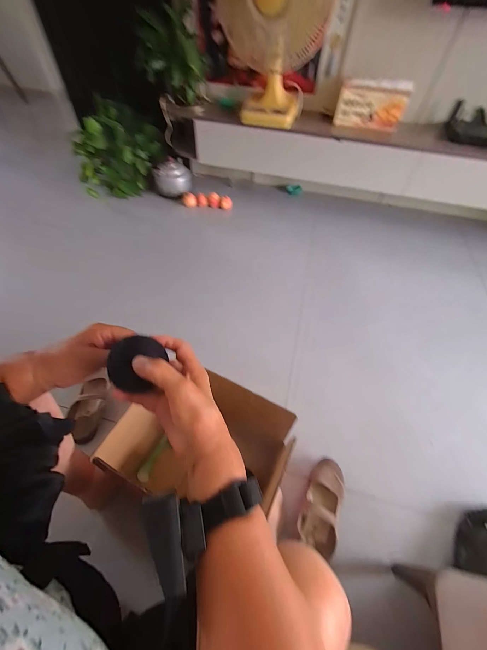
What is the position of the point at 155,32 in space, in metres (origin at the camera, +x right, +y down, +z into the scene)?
(-0.333, -1.109, 0.992)

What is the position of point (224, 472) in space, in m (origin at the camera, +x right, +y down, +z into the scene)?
(-0.018, 0.137, 0.243)

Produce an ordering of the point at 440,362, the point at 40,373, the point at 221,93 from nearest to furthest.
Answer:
1. the point at 40,373
2. the point at 440,362
3. the point at 221,93

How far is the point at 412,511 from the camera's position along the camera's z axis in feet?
2.153

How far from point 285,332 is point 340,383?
276 mm

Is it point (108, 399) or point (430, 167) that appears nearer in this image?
point (108, 399)

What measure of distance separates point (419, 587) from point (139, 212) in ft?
6.027

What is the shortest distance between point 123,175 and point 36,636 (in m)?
1.724

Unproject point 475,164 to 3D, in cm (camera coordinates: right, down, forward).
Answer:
(95.9, -66.3, 108.1)

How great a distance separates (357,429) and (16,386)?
0.903 metres

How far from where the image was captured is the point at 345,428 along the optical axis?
2.860 ft

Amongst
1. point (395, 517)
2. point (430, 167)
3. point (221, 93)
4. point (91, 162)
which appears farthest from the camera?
point (91, 162)

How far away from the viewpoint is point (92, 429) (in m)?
0.727

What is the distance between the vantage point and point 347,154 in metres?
1.178

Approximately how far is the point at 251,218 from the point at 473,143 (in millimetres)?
1072

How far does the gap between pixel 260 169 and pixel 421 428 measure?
132.9 cm

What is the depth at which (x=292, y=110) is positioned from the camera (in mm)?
1166

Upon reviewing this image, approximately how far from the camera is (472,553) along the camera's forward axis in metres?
0.599

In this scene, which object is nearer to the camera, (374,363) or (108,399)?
(108,399)

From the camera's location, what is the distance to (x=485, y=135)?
113.2 cm

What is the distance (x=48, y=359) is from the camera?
310 millimetres

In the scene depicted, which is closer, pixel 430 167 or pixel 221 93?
pixel 430 167

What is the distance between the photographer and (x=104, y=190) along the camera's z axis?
1.458 meters
